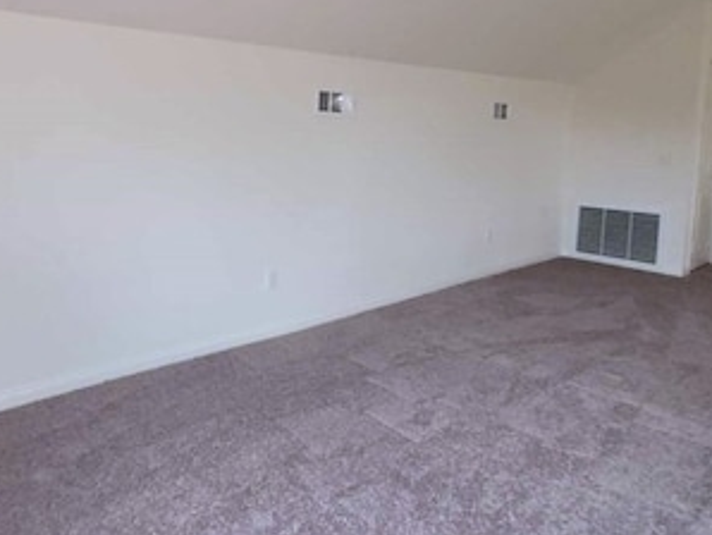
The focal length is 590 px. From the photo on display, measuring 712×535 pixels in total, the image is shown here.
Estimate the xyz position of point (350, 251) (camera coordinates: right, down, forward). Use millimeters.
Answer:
(-95, -152, 4539)

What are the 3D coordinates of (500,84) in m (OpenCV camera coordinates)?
(1.30, -1.78, 5.79)

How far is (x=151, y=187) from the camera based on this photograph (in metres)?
3.08

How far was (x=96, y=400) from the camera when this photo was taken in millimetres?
2916

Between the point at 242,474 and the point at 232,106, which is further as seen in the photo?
the point at 232,106

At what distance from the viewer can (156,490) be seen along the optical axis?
2314 mm

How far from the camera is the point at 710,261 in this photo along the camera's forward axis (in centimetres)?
724

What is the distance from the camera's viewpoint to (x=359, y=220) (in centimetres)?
456

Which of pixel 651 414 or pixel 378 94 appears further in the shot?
pixel 378 94

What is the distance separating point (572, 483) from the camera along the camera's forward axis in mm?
2753

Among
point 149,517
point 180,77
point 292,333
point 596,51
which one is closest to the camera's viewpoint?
point 149,517

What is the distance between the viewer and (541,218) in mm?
6832

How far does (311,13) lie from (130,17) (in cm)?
109

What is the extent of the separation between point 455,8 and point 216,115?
180 cm

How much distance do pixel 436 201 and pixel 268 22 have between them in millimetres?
2528

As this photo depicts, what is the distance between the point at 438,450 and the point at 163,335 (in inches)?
62.1

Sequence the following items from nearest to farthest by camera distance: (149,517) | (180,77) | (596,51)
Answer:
(149,517) → (180,77) → (596,51)

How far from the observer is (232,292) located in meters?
3.71

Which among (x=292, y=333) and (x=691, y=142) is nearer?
(x=292, y=333)

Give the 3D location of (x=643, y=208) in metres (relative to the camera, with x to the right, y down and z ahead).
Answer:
(2.76, -0.68, 6.65)

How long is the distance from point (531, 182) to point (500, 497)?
14.8 feet

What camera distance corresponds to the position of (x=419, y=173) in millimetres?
5048

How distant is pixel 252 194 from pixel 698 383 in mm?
2734
